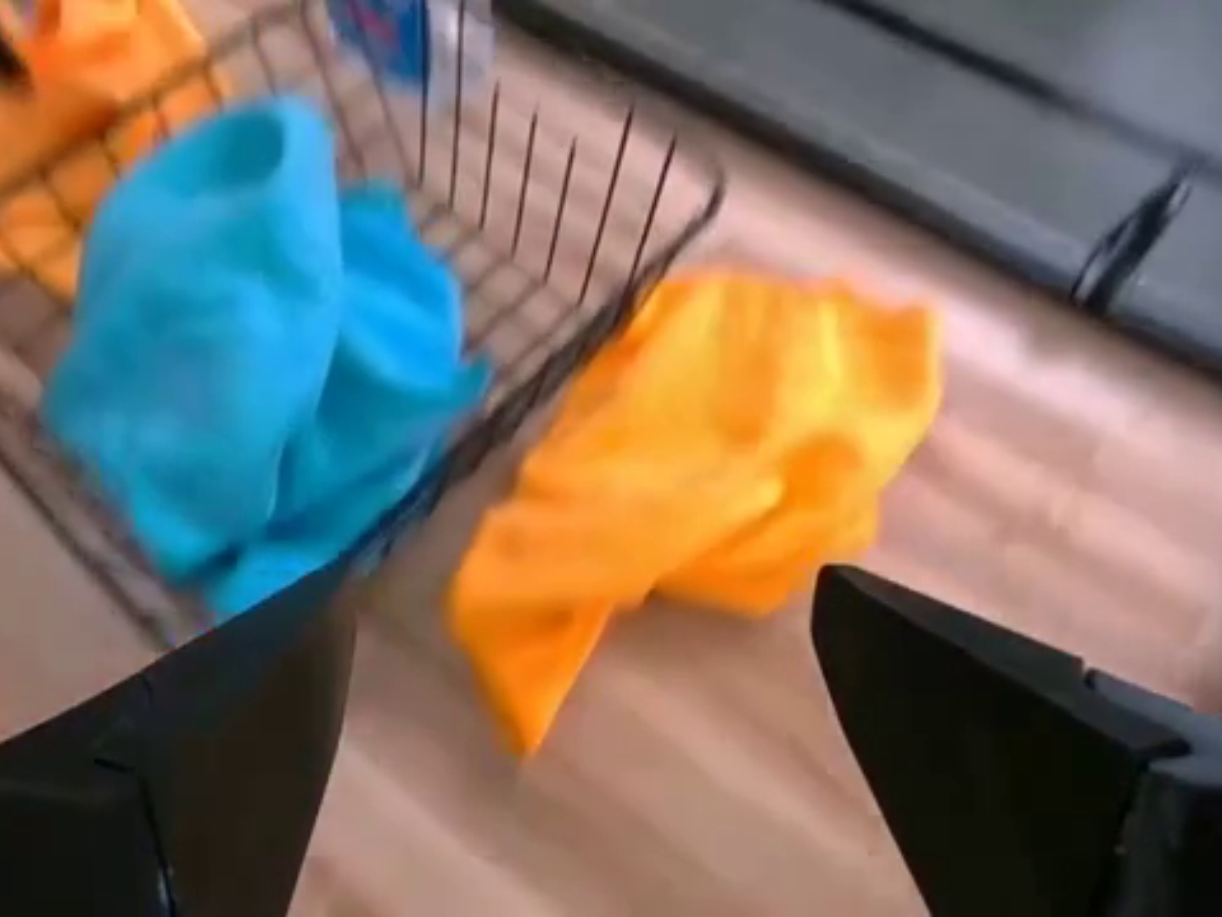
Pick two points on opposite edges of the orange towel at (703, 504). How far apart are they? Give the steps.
Physical size ≈ 15.8 cm
Edge pixels: (601, 352), (773, 607)
Size in pixels = sqrt((773 - 601)^2 + (607 - 352)^2) = 308 px
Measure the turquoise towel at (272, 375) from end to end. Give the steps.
Physical size ≈ 17.9 cm
Edge pixels: (122, 185), (381, 513)
Size in pixels = sqrt((381 - 122)^2 + (513 - 185)^2) = 418 px
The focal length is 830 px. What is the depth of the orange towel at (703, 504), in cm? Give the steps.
Depth = focal length * physical size / size in pixels = 830 * 15.8 / 308 = 42.6 cm
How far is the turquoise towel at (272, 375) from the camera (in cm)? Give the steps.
Depth = focal length * physical size / size in pixels = 830 * 17.9 / 418 = 35.5 cm
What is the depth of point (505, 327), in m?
0.461
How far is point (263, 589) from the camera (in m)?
0.332
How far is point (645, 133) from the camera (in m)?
0.516
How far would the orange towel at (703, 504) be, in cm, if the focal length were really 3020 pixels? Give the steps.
Depth = focal length * physical size / size in pixels = 3020 * 15.8 / 308 = 154.9 cm
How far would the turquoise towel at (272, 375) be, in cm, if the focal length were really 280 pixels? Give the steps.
Depth = focal length * physical size / size in pixels = 280 * 17.9 / 418 = 12.0 cm
